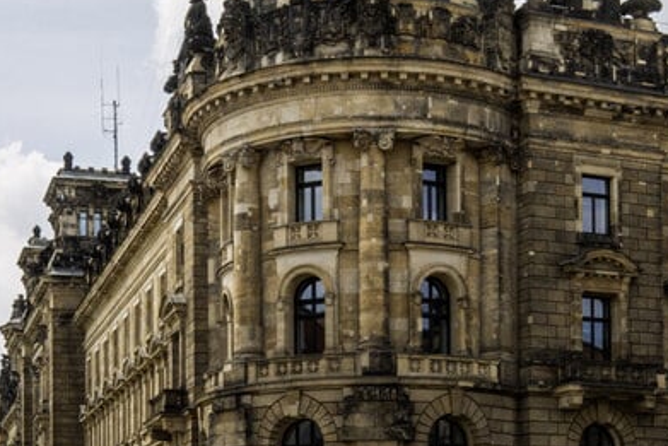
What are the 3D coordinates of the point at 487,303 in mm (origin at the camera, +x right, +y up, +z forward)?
(4352, -2268, 56953)

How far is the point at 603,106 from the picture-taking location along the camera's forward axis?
2321 inches

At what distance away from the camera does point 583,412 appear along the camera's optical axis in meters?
57.9

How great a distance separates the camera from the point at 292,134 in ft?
184

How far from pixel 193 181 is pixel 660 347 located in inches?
595

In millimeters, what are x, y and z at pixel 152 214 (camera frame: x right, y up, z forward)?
(-6492, 311, 72194)

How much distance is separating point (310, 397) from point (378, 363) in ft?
7.51

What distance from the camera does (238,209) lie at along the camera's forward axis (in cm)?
5717

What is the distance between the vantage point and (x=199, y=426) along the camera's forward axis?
62227mm

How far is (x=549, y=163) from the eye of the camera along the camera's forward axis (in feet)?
191

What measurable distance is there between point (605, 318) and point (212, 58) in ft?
46.9

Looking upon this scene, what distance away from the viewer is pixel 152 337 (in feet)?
239

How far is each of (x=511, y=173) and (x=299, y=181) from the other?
6181 mm

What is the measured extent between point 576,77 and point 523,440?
1063 cm

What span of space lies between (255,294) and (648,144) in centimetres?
1277

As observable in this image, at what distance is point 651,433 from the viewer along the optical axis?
193ft

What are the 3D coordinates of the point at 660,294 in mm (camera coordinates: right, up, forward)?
(9716, -2133, 59859)

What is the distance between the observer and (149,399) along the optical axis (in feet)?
243
